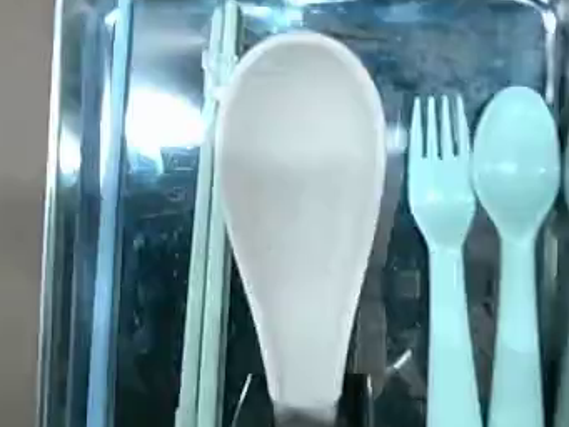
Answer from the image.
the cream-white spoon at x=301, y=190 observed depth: 14.0 centimetres
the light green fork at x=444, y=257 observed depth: 24.0 centimetres
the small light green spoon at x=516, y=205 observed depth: 23.1 centimetres
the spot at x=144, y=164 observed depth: 26.7 centimetres
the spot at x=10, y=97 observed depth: 27.9 centimetres
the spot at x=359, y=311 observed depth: 25.3 centimetres
